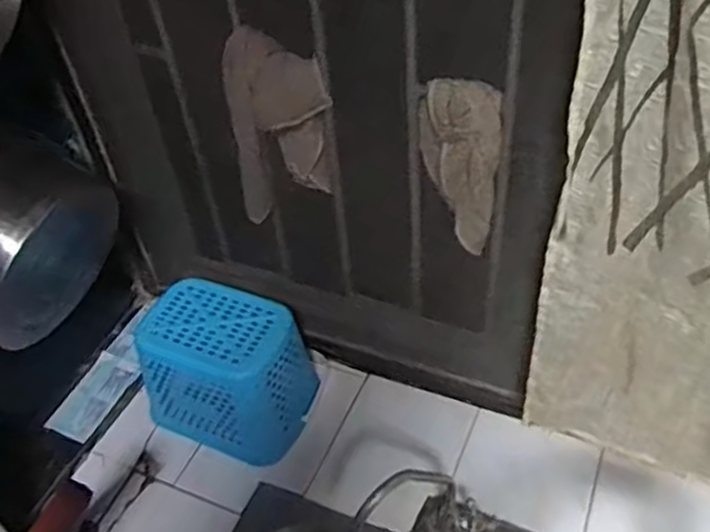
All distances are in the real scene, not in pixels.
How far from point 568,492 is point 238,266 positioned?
1.734 feet

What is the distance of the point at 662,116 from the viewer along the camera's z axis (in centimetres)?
50.1

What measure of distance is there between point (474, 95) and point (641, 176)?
21.5 centimetres

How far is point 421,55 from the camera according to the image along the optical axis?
0.700 m

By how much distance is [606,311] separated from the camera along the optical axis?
629mm

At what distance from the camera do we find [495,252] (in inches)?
32.42

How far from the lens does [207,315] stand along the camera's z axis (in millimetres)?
814

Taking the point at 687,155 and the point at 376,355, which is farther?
the point at 376,355

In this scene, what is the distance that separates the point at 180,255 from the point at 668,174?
0.675 meters

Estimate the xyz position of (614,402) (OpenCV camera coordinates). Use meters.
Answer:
(0.255, 0.134, 0.701)

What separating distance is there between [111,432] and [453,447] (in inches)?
16.40

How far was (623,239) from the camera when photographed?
1.905 feet

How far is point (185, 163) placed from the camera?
0.941 metres

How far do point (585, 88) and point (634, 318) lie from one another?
9.13 inches

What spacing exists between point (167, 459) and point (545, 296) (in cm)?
49.1

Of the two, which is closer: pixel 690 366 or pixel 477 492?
pixel 690 366

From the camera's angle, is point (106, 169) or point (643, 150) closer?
point (643, 150)

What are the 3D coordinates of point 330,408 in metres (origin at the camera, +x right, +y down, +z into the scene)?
(-0.030, 0.175, 0.880)

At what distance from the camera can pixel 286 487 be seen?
32.00 inches

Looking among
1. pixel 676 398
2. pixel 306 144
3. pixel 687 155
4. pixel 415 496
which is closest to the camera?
pixel 687 155

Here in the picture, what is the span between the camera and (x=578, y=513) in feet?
2.519

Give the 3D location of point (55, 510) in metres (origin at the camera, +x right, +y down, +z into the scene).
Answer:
(-0.237, 0.193, 0.563)

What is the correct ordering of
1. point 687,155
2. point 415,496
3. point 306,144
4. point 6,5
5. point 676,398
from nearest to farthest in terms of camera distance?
point 687,155 < point 6,5 < point 676,398 < point 415,496 < point 306,144
